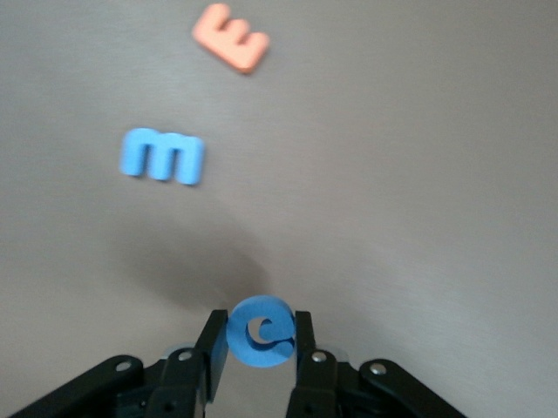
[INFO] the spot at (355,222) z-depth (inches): 7
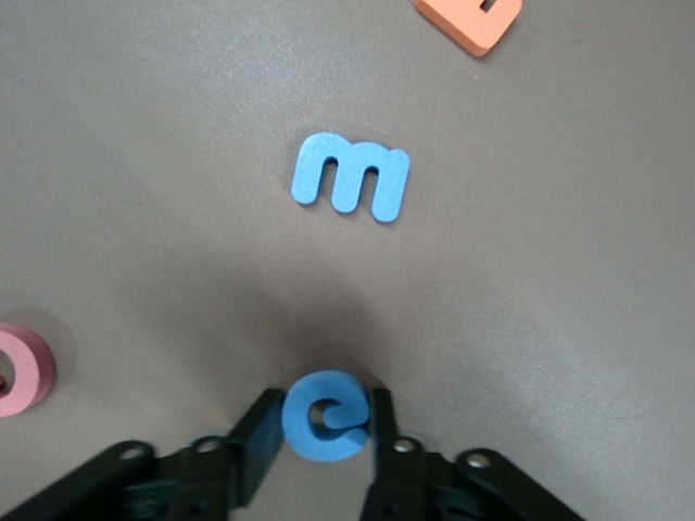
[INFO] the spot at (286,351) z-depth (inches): 6
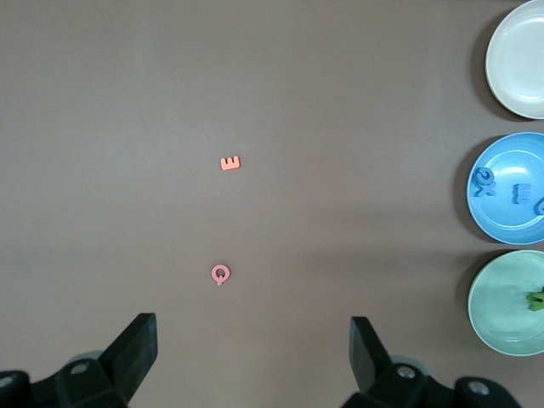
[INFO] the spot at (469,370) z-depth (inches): 25
